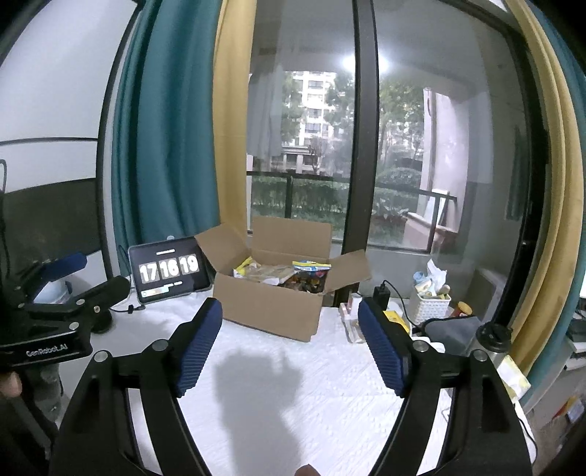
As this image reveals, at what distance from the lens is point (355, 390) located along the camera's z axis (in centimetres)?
35.4

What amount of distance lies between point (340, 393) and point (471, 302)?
82.8cm

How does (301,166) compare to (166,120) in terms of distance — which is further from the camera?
(301,166)

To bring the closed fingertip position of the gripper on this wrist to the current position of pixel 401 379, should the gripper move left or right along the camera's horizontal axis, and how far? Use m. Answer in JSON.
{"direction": "right", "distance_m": 0.038}

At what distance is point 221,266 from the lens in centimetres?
57.3

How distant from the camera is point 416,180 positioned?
651mm

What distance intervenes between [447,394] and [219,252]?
2.179 ft

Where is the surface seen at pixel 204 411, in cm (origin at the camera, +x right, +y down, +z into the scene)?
(-14.6, 29.5, 28.5)

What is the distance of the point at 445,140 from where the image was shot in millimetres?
589

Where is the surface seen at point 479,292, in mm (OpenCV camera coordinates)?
(851, 239, 727)

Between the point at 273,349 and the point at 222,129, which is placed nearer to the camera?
the point at 273,349

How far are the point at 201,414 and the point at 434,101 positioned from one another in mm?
1045

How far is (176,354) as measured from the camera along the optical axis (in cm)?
6.7

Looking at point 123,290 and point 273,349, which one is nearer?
point 123,290

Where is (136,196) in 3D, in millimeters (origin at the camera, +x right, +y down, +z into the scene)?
(-532, -150, 641)

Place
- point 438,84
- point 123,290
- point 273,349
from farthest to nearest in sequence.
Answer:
1. point 438,84
2. point 273,349
3. point 123,290

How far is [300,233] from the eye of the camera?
0.718 m

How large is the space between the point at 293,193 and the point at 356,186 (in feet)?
0.727

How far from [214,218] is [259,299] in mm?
297

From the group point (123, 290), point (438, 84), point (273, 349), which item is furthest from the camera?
point (438, 84)

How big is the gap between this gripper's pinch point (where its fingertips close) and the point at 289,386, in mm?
343

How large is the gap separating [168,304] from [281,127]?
26.09 inches

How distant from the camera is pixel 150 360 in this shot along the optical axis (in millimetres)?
61

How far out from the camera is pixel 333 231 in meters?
0.703

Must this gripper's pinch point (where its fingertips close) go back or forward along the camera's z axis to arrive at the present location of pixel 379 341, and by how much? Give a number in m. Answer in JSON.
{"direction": "back", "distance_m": 0.044}

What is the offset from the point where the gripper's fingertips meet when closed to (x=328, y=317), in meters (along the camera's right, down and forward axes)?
(0.109, 0.184, 0.478)

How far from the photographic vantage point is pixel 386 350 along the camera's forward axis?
0.077 meters
